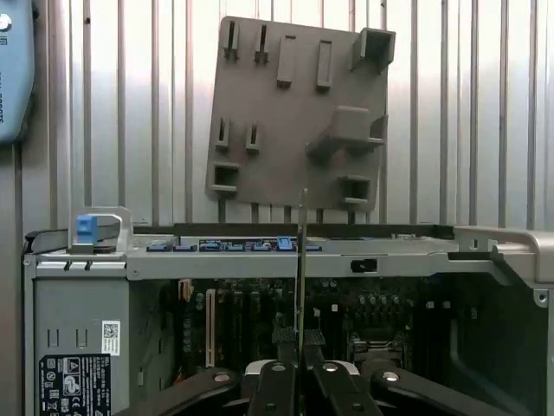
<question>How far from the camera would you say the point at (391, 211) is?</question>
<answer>about 42.7 centimeters</answer>
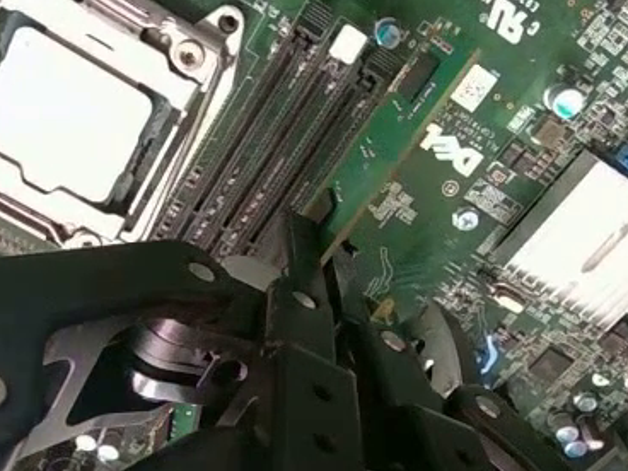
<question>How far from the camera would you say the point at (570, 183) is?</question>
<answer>about 20.6 centimeters</answer>
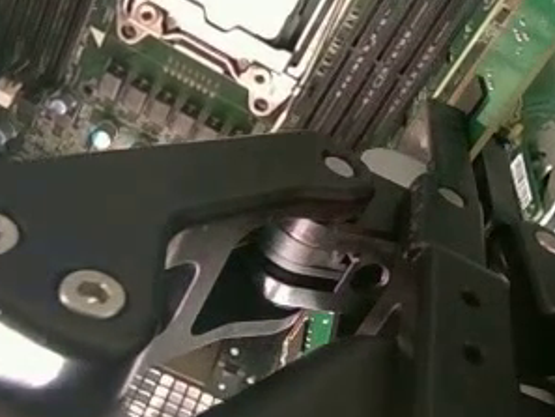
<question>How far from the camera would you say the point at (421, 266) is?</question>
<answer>about 9.8 centimeters</answer>
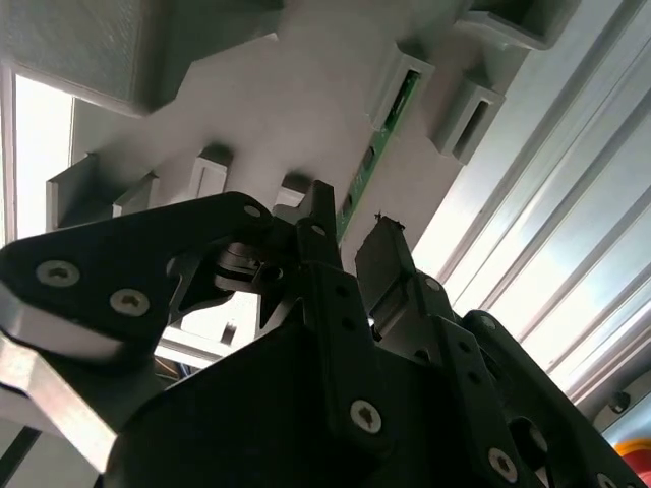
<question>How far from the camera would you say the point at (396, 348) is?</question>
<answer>about 11.2 centimeters</answer>
